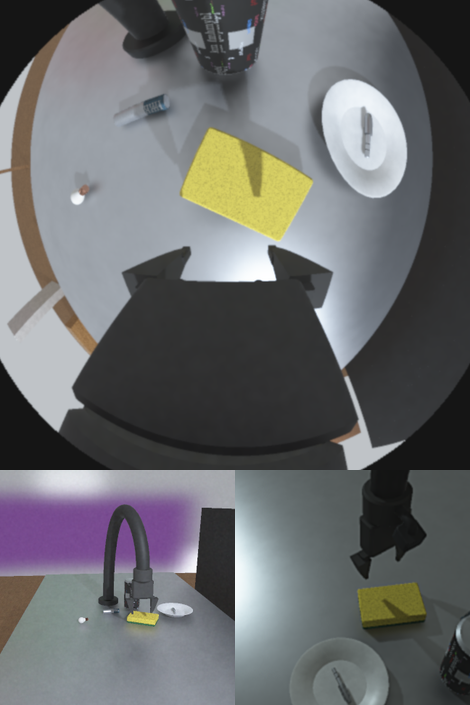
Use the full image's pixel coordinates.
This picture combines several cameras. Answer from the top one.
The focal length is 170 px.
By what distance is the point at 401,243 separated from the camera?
0.594 ft

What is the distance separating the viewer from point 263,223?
151 mm

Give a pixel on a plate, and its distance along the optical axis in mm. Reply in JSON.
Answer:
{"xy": [351, 138], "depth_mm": 133}

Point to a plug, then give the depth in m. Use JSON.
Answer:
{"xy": [368, 133], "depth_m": 0.119}

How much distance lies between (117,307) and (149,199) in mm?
233

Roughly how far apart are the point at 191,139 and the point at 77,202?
180 mm

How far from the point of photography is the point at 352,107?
0.384ft

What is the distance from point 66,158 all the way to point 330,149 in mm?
359

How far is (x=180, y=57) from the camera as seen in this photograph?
4.12 inches

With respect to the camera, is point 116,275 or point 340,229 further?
point 116,275

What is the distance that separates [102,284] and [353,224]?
0.40 metres

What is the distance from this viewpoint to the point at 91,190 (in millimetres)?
164

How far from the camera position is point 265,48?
0.10 m

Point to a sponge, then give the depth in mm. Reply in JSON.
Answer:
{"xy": [245, 184], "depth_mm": 139}

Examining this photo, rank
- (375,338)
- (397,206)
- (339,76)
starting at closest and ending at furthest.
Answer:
(339,76), (397,206), (375,338)

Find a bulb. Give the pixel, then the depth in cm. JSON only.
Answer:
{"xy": [79, 194], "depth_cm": 14.9}

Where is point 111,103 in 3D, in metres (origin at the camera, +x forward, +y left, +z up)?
(0.122, 0.158, 0.165)

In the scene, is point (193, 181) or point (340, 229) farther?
point (340, 229)

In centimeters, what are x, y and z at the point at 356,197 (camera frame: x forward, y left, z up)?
(16.1, -14.8, 4.4)

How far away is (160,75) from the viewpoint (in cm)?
11.4

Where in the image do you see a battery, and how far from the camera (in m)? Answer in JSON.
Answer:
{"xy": [142, 110], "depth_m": 0.118}

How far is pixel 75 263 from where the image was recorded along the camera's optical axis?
211mm
